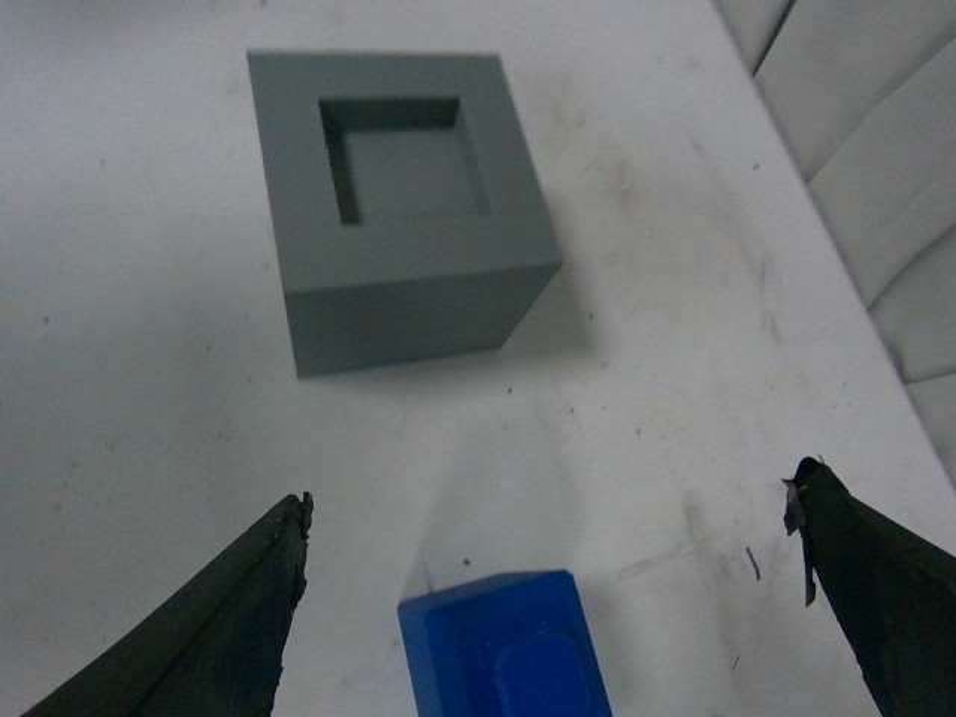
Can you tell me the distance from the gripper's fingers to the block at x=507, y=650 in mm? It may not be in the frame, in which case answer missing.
Around 68 mm.
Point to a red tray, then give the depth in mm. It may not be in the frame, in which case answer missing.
missing
